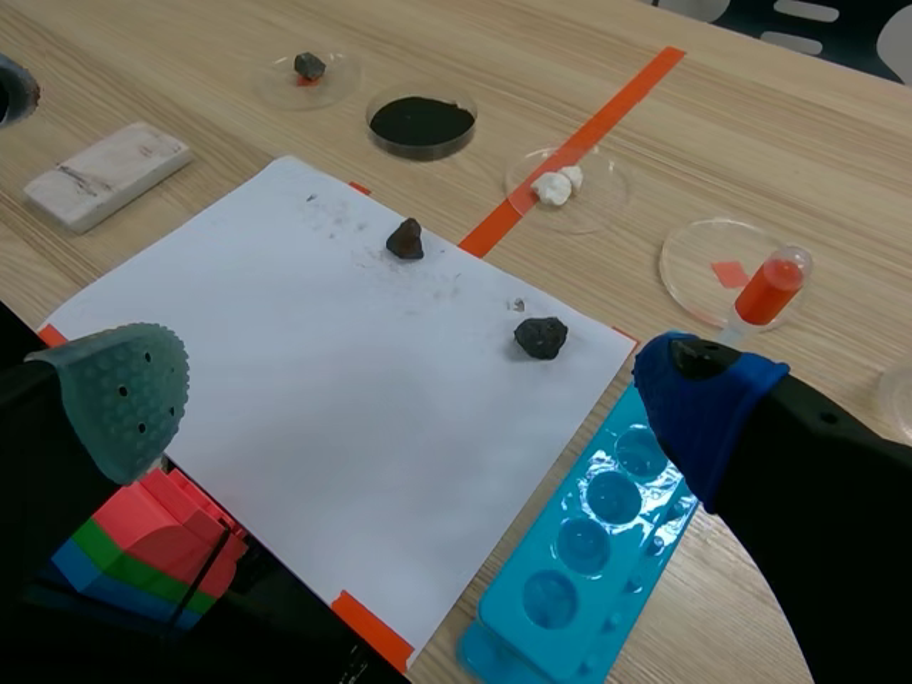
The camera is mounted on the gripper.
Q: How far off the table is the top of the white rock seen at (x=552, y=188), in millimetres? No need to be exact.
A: ~17 mm
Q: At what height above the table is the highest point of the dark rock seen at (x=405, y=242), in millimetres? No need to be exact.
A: ~18 mm
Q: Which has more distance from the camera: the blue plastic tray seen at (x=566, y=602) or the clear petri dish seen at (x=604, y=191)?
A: the clear petri dish
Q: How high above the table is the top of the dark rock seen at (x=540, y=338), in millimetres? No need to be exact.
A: ~18 mm
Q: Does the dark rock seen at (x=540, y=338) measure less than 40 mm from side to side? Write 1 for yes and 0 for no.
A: 1
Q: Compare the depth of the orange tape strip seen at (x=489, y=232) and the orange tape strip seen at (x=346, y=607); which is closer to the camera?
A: the orange tape strip seen at (x=346, y=607)
